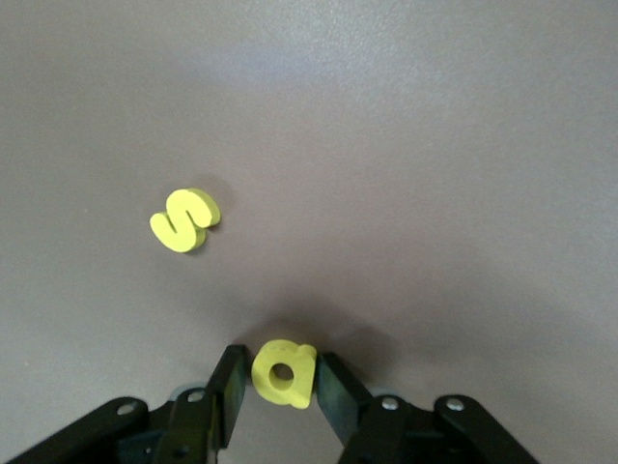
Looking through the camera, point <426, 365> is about fourteen centimetres away.
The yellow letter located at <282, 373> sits fifteen centimetres from the camera.
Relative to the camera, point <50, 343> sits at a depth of seventeen centimetres.
